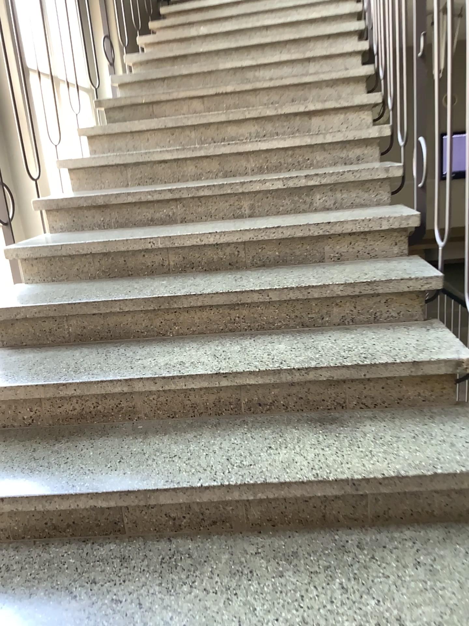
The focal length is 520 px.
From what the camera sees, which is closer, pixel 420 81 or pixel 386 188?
pixel 420 81

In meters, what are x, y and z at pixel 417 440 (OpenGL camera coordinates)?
(0.47, -0.34, -1.33)

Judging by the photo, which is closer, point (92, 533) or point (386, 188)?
point (92, 533)

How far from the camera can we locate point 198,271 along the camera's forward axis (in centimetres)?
204

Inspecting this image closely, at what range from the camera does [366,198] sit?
2.25 metres

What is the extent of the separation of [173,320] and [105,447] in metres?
0.52

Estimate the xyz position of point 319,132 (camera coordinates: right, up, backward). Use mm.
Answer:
(425, 854, -2562)

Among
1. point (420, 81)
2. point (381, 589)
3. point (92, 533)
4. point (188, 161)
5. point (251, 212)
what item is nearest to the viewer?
point (381, 589)

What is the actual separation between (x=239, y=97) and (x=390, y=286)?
5.71 feet

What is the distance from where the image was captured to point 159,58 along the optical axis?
356 cm

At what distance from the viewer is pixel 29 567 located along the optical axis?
4.10 ft

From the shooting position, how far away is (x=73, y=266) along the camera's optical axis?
83.4 inches

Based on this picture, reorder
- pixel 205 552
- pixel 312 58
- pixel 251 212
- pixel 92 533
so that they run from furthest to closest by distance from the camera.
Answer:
pixel 312 58 > pixel 251 212 > pixel 92 533 > pixel 205 552

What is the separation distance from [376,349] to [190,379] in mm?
549

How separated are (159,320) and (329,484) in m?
0.83

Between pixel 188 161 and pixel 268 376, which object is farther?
pixel 188 161

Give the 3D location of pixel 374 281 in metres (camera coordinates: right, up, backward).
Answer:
(0.46, 0.08, -1.71)

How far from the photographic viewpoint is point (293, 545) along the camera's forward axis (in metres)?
1.24

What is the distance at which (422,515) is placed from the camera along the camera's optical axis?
1282 mm

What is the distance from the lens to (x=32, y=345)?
6.07 ft

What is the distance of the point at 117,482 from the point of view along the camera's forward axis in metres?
1.29

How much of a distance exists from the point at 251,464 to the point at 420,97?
139 cm

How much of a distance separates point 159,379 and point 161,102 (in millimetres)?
2022
